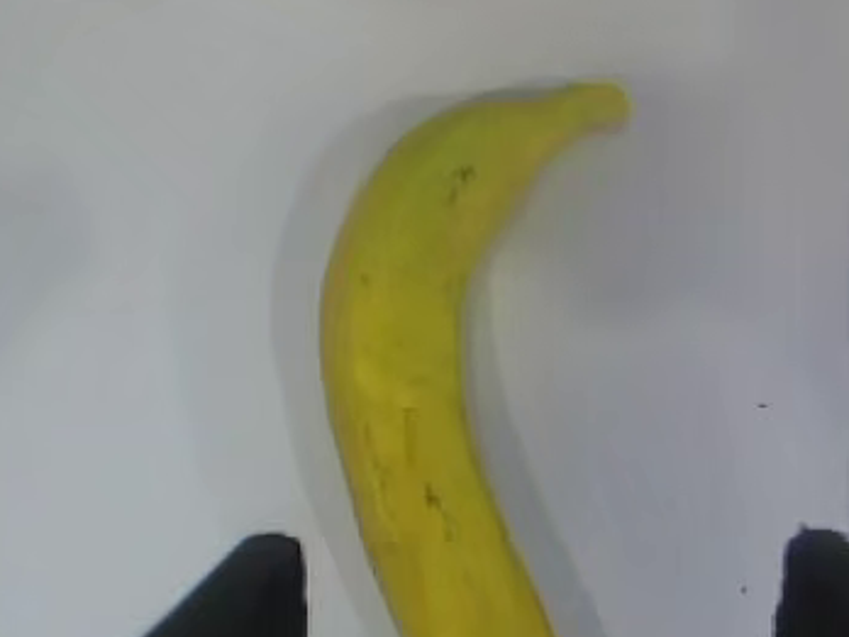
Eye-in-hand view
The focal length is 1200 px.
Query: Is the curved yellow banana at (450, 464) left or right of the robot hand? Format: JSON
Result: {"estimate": "left"}
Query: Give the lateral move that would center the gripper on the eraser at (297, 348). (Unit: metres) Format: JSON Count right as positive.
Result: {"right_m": null}
